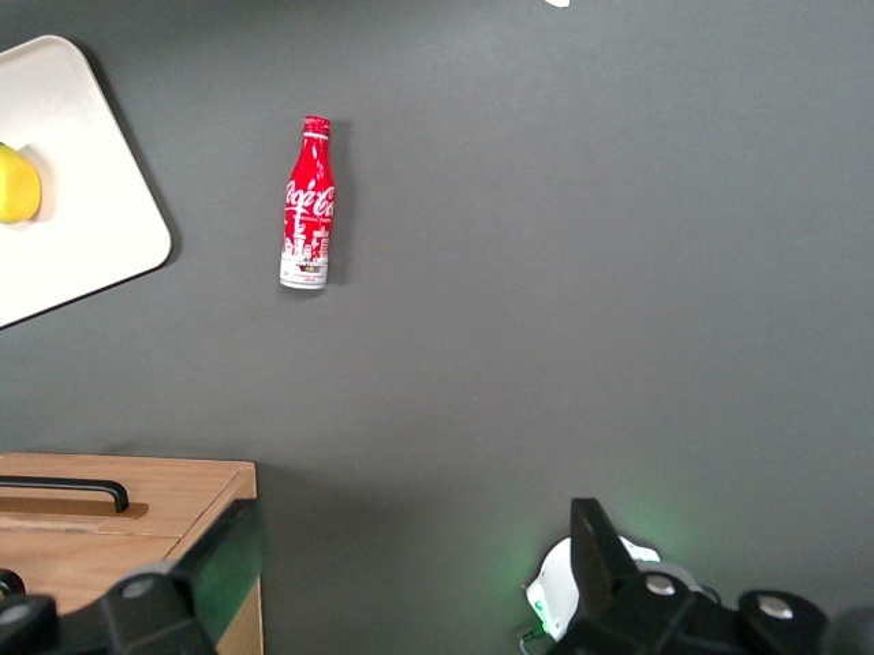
How wide does the hand have to open to take the bottle? Roughly is fine. 5 cm
Quick question, how long is the bottle? Roughly is fine. 19 cm
What's the distance to the bottle from the camera position? Roughly is fine. 58 cm
